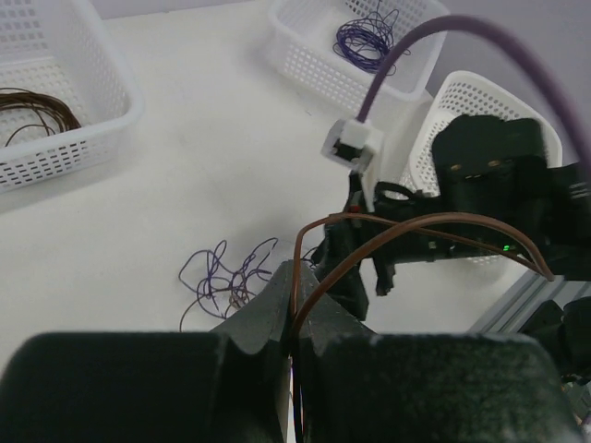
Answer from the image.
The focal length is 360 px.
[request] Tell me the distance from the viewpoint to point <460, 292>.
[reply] 53.1 centimeters.
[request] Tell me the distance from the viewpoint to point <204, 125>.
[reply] 53.4 centimeters.
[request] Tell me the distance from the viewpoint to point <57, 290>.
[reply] 37.8 centimeters.
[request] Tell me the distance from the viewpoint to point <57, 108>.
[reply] 45.8 centimeters.
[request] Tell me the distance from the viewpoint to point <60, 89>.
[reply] 48.5 centimeters.
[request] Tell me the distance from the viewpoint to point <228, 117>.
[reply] 55.4 centimeters.
